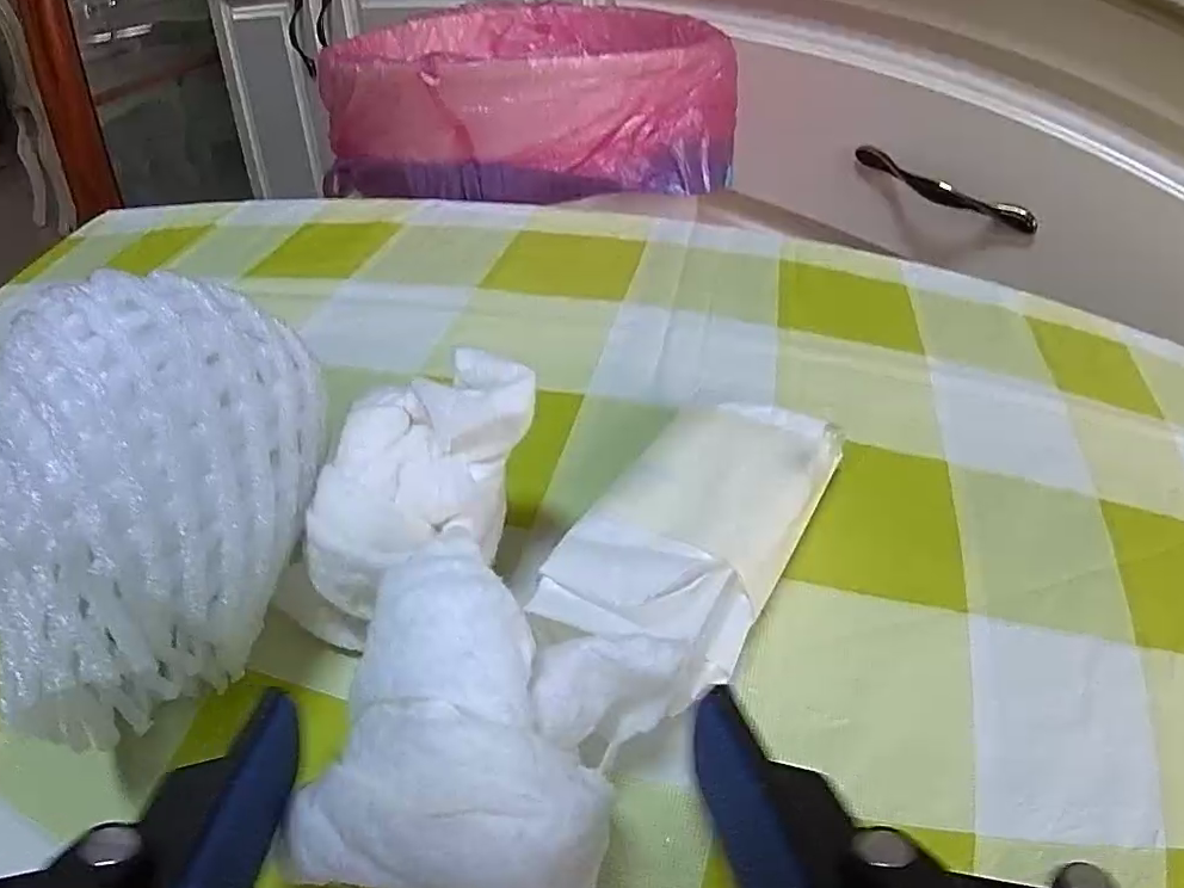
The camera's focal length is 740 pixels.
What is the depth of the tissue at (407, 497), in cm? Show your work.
True size ≈ 3.8 cm
Opposite edges: (324, 468), (501, 530)
Apparent size = √((501 - 324)² + (530 - 468)²) = 188 px
Distance from the camera = focal length × true size / apparent size = 740 × 3.8 / 188 = 15.0 cm
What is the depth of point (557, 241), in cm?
29.4
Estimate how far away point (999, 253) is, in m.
0.356
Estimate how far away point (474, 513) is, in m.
0.146
